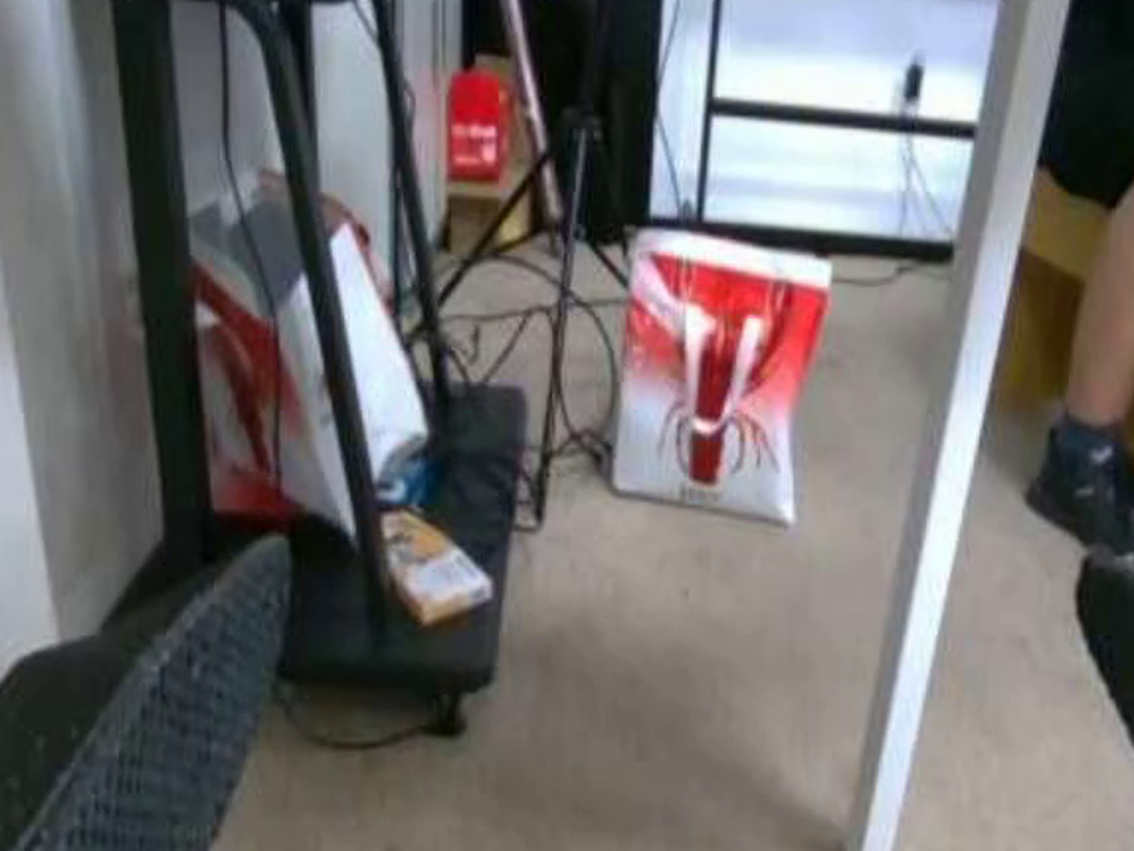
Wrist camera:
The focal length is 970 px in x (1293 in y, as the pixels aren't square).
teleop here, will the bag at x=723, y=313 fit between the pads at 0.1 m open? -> No.
